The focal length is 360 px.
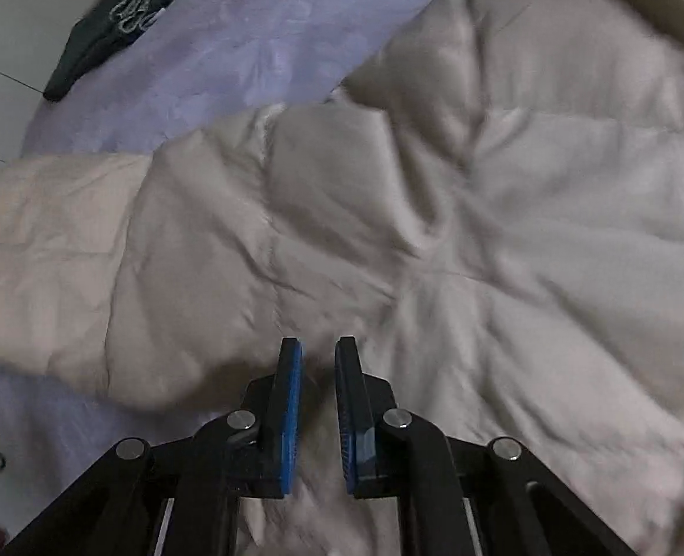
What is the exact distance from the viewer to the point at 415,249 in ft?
0.43

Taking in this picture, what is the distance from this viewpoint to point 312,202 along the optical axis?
0.494 ft

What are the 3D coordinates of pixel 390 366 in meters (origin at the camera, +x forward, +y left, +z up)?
(0.129, -0.018, -0.032)

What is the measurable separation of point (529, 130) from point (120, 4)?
56.0 centimetres

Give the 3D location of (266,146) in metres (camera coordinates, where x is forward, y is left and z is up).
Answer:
(0.170, 0.037, 0.066)

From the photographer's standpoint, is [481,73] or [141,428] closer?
[481,73]

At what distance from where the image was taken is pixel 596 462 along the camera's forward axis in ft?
0.29

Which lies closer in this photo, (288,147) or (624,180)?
(624,180)

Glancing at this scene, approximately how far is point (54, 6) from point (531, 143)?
1869mm

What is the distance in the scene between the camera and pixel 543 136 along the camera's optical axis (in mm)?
116

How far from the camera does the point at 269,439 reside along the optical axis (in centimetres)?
7.7

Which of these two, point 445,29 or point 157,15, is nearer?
point 445,29

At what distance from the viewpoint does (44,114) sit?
19.68 inches

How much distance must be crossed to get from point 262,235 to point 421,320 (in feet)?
0.27

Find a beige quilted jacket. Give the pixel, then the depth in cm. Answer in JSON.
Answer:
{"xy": [531, 240], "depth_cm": 11.5}

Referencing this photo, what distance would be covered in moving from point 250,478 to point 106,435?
23.9cm

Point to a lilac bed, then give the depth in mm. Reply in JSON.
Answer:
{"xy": [278, 34], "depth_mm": 217}

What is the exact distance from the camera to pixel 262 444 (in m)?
0.08

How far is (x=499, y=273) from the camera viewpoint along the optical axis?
11.9 centimetres
